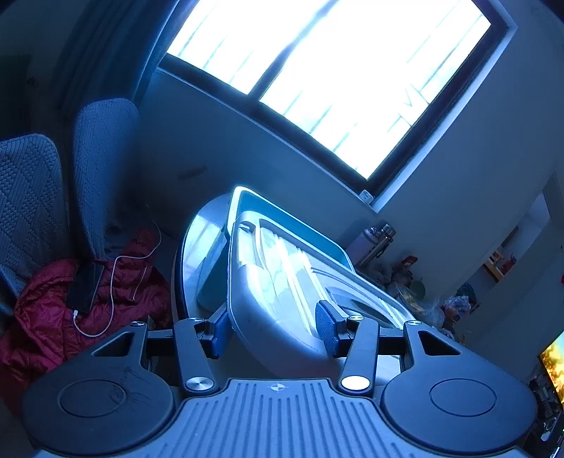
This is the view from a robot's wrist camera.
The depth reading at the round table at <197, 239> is 62.0 centimetres.
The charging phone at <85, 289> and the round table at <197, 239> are 34.4 centimetres apart.
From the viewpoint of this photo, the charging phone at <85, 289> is 51.4 centimetres away.
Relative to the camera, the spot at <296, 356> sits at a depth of 10.8 centimetres.
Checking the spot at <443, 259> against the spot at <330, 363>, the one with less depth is the spot at <330, 363>.
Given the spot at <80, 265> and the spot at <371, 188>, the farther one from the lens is the spot at <371, 188>.
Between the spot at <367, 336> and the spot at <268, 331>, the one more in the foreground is the spot at <367, 336>.
